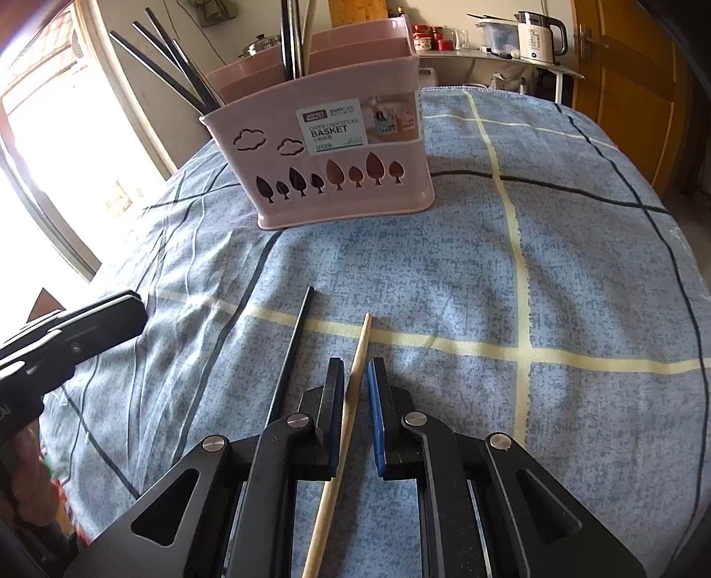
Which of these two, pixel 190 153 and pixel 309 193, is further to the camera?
pixel 190 153

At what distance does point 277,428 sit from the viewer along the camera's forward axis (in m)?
0.074

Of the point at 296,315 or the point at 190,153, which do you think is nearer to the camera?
the point at 296,315

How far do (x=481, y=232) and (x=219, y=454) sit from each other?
6.90 inches

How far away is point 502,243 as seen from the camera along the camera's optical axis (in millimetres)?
148

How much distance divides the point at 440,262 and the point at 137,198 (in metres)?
4.117

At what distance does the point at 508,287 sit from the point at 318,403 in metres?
0.113

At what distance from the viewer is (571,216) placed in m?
0.147

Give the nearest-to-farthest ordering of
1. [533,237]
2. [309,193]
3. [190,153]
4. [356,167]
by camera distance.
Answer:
[533,237] → [356,167] → [309,193] → [190,153]

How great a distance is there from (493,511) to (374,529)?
62 millimetres

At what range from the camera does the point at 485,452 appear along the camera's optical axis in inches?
2.46

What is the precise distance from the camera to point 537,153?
0.657 feet

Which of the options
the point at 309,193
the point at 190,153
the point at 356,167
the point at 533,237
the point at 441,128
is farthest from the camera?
the point at 190,153

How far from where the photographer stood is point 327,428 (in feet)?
0.253

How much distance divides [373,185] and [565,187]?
168 millimetres

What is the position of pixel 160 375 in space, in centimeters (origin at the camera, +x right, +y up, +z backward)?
(-13.7, -5.4, -15.4)

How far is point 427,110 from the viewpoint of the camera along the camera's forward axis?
0.303m

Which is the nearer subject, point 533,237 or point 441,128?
point 533,237

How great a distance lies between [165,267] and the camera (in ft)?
0.734

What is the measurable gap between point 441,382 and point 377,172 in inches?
5.36

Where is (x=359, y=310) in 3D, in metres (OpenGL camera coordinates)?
(0.003, -0.006, -0.148)

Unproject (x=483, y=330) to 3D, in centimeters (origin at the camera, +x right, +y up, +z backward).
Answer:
(6.3, -1.5, -12.2)

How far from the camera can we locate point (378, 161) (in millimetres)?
162
